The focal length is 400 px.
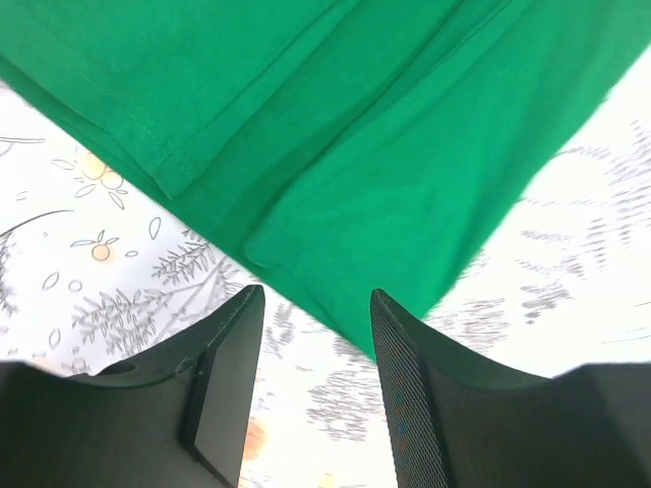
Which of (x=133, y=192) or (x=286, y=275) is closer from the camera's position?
(x=133, y=192)

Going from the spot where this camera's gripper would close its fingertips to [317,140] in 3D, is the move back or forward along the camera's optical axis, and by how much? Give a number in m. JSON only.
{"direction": "forward", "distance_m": 0.048}

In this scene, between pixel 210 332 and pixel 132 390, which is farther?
pixel 210 332

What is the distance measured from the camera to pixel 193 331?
0.318ft

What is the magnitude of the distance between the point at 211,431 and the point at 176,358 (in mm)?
17

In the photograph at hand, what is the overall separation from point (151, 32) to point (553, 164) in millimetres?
218

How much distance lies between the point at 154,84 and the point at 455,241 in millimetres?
173

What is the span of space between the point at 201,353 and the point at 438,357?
0.049 meters

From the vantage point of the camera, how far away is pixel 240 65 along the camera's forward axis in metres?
0.176

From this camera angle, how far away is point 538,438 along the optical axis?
0.134ft

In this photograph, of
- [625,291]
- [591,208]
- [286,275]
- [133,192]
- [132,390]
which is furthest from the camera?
[625,291]

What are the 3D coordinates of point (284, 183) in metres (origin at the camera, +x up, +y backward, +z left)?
(0.032, -0.200, 0.017)

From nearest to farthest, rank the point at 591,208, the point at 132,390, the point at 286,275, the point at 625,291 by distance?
the point at 132,390 → the point at 286,275 → the point at 591,208 → the point at 625,291

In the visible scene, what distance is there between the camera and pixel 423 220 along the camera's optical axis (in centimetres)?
22.0

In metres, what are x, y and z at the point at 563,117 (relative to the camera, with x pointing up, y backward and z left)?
(0.072, -0.217, -0.135)

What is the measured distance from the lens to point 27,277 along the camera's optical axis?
7.66 inches

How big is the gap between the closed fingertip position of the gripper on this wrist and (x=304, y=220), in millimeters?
67

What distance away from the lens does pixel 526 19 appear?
19.7 centimetres

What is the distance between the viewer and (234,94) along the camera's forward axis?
0.584ft

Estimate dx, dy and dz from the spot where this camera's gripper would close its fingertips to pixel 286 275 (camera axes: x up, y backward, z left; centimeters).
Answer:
(0.3, -6.7, 1.5)

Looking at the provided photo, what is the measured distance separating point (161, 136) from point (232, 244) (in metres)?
0.061

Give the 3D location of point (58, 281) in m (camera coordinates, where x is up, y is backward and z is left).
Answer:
(-0.017, -0.198, 0.130)

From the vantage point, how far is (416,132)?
0.673 ft

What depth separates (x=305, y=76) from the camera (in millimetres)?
187

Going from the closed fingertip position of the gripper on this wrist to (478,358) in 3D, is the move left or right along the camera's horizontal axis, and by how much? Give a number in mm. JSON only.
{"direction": "right", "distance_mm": 35}

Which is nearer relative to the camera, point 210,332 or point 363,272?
point 210,332

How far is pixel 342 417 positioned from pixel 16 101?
9.43 inches
